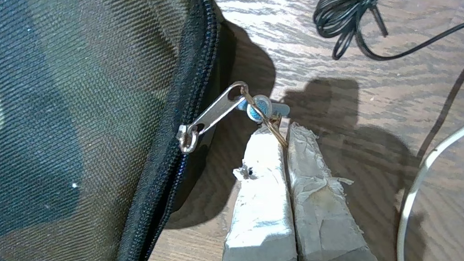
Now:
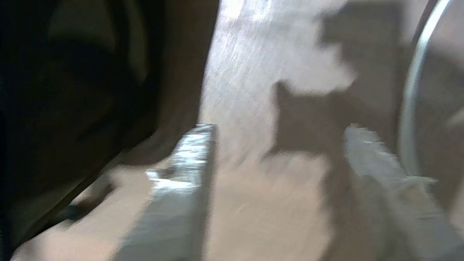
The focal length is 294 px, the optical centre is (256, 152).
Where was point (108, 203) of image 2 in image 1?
out of view
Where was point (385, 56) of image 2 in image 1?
[381, 163]
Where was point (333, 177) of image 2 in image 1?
hidden
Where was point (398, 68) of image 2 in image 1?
[389, 174]
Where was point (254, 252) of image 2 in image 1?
out of view
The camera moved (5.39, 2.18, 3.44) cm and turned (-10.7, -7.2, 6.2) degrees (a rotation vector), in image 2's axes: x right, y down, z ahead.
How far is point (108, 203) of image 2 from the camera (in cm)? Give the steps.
In image 1: out of view, so can't triangulate
Estimated depth ~ 32.8 cm
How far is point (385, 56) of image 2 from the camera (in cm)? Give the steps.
In image 1: (381, 163)
Lens distortion: small
Corrected for the turn = (381, 163) rotated by (10.7, 7.2, -6.2) degrees = (427, 90)
Parallax in x = 427 - 385 = 42 px
Pixels from centre = 427 - 256 = 171 px
Depth = (focal length * move right - pixels from centre * move ahead) / parallax = (294 * 5.39 - 171 * 3.44) / 42 = (1584.66 - 588.24) / 42 = 996.42 / 42 = 23.7 cm
